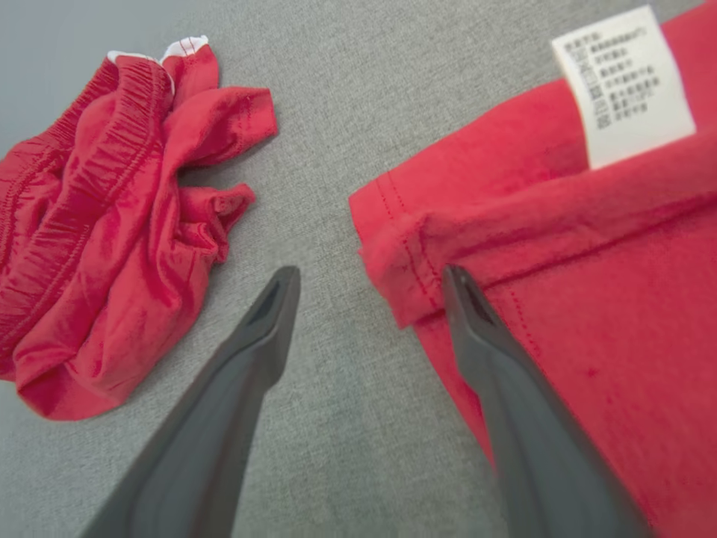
* **estimated depth of the point at x=712, y=430:** 9.1 centimetres
* **the point at x=568, y=356 distance from lens:** 10.6 centimetres
* **deeper object, the point at x=302, y=280 vs the point at x=325, y=107:** The point at x=325, y=107
* **depth difference (the point at x=241, y=152 farther than the point at x=661, y=134):** 9.9 centimetres
* **lens-to-point at x=73, y=138 distance:** 18.6 centimetres
* **the point at x=241, y=152 to the point at x=568, y=356 straight line:** 16.6 centimetres
* **distance between the point at x=325, y=107 and the point at x=302, y=280:** 8.7 centimetres
